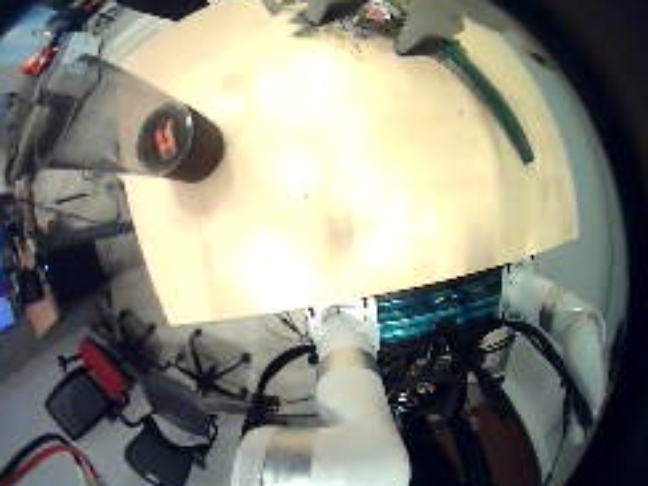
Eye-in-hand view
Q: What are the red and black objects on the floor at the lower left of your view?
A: Office chairs
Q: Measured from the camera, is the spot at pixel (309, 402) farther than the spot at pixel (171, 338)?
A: yes
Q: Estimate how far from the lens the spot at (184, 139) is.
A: 198 mm
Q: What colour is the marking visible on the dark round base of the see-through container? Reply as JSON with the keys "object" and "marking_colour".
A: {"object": "see-through container", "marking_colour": "red"}
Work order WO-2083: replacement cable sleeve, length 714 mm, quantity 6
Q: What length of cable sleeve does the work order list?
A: The work order lists a cable sleeve length of 714 mm.
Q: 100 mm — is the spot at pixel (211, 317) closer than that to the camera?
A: no
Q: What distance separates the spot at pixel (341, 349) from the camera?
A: 269 mm
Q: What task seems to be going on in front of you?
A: Tabletop robot arm manipulation
